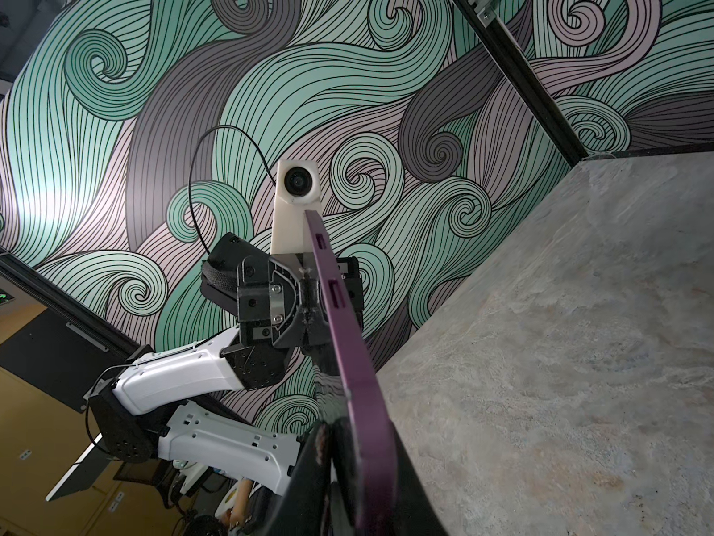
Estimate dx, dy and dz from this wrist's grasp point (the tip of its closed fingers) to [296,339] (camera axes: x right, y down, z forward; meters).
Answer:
(-0.041, 0.000, 0.125)

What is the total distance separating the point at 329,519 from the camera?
0.078 meters

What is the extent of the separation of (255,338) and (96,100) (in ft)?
2.147

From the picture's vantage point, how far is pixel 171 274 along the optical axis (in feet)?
2.256

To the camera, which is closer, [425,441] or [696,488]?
[696,488]

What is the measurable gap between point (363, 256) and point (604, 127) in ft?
1.810

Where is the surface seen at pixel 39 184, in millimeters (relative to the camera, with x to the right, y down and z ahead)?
(-650, -159, 603)

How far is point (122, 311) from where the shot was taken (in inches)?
27.33

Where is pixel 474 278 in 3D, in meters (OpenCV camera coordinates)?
(0.268, 0.022, 0.695)

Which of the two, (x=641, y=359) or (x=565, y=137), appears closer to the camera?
(x=641, y=359)

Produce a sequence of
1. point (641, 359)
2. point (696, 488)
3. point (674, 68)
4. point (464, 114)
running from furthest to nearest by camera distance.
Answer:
1. point (464, 114)
2. point (674, 68)
3. point (641, 359)
4. point (696, 488)

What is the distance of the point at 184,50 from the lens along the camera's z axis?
1.901ft

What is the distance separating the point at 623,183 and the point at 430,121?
0.372 metres

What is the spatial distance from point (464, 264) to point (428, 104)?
36.2 cm

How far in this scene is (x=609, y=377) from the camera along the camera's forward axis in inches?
14.27

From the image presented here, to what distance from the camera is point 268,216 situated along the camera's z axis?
26.79 inches

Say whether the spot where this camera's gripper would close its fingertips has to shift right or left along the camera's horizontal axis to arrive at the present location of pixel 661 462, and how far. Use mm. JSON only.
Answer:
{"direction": "right", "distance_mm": 284}

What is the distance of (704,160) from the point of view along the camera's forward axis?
44.8cm

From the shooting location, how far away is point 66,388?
725mm

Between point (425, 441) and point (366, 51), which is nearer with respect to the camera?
point (425, 441)

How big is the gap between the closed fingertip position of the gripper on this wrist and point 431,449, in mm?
464

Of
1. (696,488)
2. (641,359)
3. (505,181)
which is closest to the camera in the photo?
(696,488)

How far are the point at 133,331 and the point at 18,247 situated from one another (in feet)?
0.899

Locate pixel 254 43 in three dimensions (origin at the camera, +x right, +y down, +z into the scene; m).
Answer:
(-0.206, -0.419, 0.593)

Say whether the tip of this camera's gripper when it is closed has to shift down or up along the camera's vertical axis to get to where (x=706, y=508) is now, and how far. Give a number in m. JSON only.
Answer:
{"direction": "down", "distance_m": 0.133}

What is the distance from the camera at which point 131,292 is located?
686 mm

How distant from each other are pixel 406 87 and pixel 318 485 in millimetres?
721
